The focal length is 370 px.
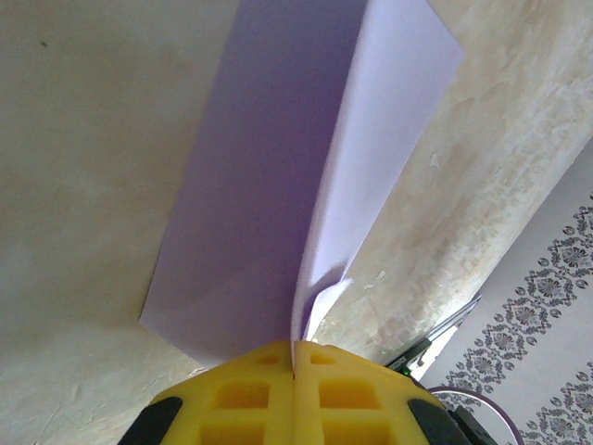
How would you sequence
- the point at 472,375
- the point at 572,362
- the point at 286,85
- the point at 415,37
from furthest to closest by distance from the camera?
the point at 472,375 > the point at 572,362 > the point at 415,37 > the point at 286,85

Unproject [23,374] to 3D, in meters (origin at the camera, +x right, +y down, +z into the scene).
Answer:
(-0.060, 0.034, 0.082)

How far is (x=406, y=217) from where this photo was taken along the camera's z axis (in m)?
0.184

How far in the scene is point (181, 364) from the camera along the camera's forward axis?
0.122 meters

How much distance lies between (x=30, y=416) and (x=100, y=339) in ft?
0.083

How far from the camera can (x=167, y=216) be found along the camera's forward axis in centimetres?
8.4

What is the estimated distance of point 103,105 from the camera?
6.1 centimetres

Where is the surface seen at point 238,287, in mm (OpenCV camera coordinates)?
(-16, 20, 115)

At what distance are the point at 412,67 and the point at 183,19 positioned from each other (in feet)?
0.251

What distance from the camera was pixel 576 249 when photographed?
1.747 feet

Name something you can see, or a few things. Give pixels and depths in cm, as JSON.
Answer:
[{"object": "sheet", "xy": [269, 185], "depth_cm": 9.8}]

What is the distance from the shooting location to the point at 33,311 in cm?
7.5

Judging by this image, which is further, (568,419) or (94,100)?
(568,419)

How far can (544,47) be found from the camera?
0.592 feet

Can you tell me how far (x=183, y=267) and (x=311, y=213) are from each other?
0.144ft

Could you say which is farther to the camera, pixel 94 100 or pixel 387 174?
pixel 387 174

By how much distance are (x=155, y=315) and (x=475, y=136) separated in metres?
0.174

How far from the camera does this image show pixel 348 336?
9.22 inches
